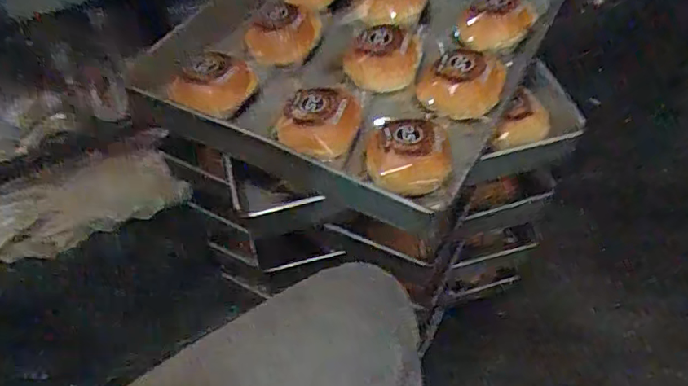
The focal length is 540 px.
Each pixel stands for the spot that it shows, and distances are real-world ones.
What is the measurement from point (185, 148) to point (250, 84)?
0.127m

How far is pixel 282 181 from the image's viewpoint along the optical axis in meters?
0.628

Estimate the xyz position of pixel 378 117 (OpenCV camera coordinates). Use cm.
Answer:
(3.9, -8.6, 61.8)

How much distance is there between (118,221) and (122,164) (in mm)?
155

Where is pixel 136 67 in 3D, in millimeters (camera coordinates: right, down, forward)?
(-251, -152, 657)

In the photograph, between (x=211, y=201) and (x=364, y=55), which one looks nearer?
(x=364, y=55)

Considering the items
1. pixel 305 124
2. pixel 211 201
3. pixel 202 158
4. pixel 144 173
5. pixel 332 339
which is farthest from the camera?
pixel 144 173

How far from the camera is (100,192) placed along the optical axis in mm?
1096

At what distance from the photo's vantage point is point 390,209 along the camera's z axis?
23.53 inches

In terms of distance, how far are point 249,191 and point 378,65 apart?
21.7 centimetres

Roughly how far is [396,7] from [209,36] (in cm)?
24.3

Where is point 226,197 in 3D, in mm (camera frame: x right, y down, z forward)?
(-165, 6, 762)

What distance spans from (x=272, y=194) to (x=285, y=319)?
8.15 inches

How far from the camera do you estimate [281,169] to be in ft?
2.025

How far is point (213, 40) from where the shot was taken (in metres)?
0.700

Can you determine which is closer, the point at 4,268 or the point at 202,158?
the point at 202,158

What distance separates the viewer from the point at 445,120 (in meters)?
0.602

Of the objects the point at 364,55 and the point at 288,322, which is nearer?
the point at 288,322

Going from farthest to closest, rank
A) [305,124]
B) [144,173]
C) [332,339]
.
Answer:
[144,173] > [305,124] > [332,339]

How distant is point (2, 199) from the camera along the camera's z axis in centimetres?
109.1

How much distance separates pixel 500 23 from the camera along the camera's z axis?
2.188 ft

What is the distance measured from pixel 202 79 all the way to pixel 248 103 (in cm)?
6.4

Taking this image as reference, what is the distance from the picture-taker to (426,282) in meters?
0.674
